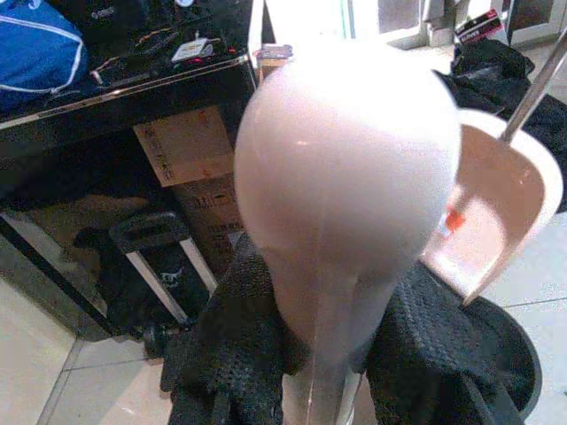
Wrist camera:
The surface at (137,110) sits 22.2 in from the camera.
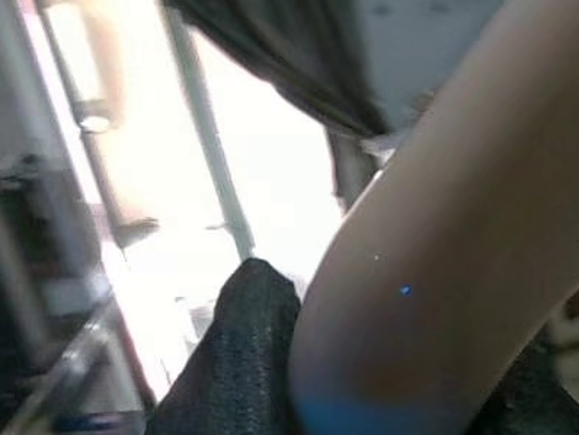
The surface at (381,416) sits 2.3 in from the camera.
